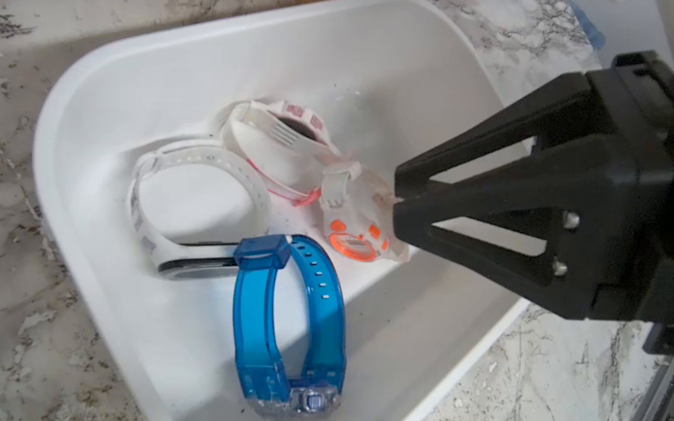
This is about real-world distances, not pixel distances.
The distance from pixel x=470, y=393 to pixel x=632, y=219 is 174 millimeters.
Of pixel x=470, y=393 and pixel x=422, y=218, the camera is closer to pixel x=422, y=218.
The camera is separated from pixel x=632, y=219 by 138 millimeters.
From pixel x=29, y=246 to pixel x=148, y=247 it is 47 millimeters.
Straight-line distance, pixel x=422, y=218 to pixel x=311, y=293: 77 millimeters.
From the viewpoint of this photo, pixel x=328, y=6 is 215 millimeters away.
Depth-wise, of pixel x=311, y=293 and pixel x=148, y=247, the nearer is pixel x=148, y=247.
